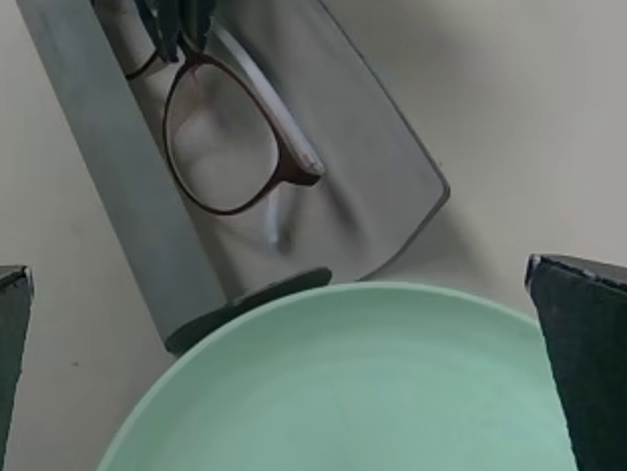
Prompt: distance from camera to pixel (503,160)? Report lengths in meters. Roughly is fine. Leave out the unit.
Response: 0.28

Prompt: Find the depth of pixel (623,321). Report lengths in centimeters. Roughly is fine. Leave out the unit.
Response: 9

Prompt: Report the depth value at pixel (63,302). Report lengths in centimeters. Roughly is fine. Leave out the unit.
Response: 22

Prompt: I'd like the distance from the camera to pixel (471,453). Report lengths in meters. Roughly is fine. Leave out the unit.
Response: 0.24

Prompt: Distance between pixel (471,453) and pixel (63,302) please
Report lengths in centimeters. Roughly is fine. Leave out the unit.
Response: 12

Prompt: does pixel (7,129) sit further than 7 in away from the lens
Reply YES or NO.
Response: YES

